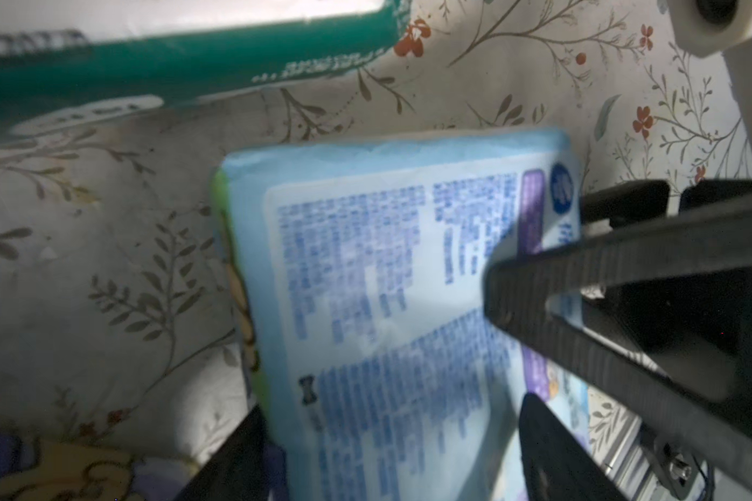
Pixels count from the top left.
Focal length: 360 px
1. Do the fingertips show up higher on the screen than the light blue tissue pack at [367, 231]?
No.
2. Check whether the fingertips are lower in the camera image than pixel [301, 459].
No.
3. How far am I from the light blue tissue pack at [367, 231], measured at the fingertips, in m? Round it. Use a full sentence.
The distance from the fingertips to the light blue tissue pack at [367, 231] is 0.05 m.
